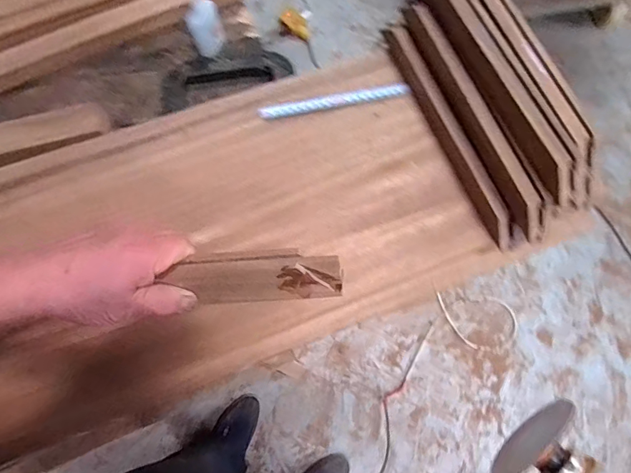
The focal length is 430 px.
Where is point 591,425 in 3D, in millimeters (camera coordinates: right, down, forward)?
(816, 560, 1205)

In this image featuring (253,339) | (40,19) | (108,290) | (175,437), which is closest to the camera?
(108,290)

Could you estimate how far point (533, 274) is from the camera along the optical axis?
4.344ft

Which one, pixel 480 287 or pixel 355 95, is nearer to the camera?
pixel 355 95

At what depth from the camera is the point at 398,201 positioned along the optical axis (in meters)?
0.52

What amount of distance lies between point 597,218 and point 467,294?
20.14 inches

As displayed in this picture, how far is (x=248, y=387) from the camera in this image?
122.7 cm

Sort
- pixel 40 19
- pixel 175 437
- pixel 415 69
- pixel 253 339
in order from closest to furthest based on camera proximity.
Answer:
pixel 253 339 < pixel 415 69 < pixel 40 19 < pixel 175 437

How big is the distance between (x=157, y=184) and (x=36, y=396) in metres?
0.26

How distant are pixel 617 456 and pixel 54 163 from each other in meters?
1.53

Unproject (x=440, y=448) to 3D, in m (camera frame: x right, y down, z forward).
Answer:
(0.357, 0.601, 1.192)

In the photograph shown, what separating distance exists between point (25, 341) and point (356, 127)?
443 millimetres

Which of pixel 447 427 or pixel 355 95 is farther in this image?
pixel 447 427

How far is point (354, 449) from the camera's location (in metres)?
1.19

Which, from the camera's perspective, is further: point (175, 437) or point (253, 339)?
point (175, 437)

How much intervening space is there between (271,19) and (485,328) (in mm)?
1272

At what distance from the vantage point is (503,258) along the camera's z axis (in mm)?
1304

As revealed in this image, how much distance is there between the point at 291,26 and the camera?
153.8cm

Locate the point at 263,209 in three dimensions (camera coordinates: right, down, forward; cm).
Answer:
(-6.1, -3.2, 52.3)

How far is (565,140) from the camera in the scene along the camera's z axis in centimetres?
41.9

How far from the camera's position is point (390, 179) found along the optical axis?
1.719 ft

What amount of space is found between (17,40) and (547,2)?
5.563 ft

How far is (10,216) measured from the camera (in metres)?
0.54
